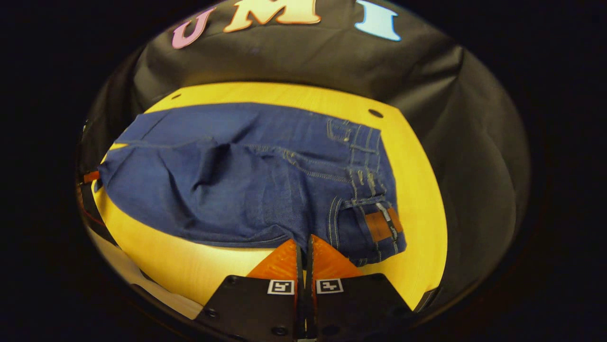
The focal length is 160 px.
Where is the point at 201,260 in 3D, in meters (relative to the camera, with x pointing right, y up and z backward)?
(-0.139, -0.132, -0.143)

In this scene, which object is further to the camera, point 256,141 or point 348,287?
point 256,141

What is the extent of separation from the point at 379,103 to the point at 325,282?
0.622m

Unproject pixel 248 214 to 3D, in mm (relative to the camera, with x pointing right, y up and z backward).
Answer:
(-69, -57, -181)

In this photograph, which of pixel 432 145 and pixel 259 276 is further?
pixel 432 145

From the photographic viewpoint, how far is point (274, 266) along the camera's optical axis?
3.59 inches

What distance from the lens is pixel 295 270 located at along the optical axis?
87mm

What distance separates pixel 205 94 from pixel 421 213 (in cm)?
77.9

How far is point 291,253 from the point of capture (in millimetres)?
113

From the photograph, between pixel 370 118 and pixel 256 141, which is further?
pixel 370 118

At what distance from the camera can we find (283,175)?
0.216 m

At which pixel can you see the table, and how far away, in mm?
(417, 190), 255 mm

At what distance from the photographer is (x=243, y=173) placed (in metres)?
0.220

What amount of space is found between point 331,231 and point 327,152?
0.517ft

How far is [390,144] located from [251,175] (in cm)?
32.4

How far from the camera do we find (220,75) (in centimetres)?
43.9

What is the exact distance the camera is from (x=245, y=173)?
0.721 ft

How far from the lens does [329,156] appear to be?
264 mm

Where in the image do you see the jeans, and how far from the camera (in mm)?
(228,181), 209 mm
